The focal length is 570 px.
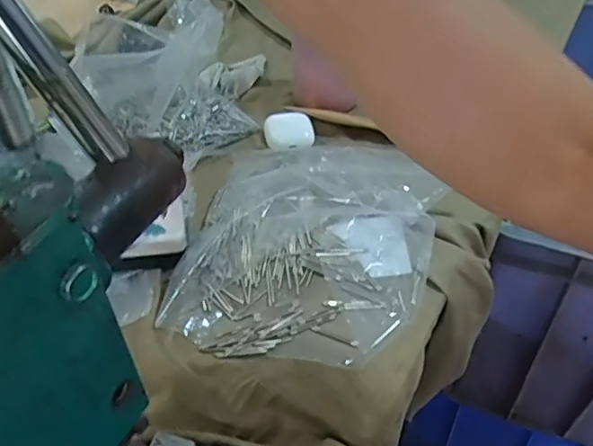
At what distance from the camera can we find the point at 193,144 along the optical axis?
1.863ft

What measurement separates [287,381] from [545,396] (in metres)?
0.482

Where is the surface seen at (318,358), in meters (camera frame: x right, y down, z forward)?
(0.016, 0.096, 0.407)

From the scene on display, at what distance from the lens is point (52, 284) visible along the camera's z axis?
137 millimetres

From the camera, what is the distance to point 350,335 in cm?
42.1

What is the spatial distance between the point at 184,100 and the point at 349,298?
264 mm

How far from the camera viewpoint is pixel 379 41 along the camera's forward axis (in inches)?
8.76

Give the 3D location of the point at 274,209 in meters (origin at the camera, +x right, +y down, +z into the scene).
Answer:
(-0.019, -0.012, 0.502)

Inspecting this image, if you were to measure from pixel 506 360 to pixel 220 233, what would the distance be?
16.96 inches

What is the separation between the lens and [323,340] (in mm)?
419

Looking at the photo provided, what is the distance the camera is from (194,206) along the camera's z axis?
1.679 ft

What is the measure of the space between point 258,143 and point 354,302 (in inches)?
8.58

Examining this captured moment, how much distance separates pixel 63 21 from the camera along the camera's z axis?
3.145 ft

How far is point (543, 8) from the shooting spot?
1.002 meters

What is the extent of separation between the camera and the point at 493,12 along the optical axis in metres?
0.236

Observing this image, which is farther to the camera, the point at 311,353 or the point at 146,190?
the point at 311,353

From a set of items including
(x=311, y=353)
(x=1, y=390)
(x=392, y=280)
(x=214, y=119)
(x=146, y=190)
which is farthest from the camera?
(x=214, y=119)

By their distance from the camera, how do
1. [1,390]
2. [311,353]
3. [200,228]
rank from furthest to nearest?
1. [200,228]
2. [311,353]
3. [1,390]

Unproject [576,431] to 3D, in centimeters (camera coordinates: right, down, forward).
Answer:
(36.6, 27.2, 74.7)

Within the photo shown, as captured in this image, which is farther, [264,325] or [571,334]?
[571,334]

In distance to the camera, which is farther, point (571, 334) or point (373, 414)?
point (571, 334)

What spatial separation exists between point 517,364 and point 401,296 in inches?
13.89

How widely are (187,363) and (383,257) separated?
0.577 ft
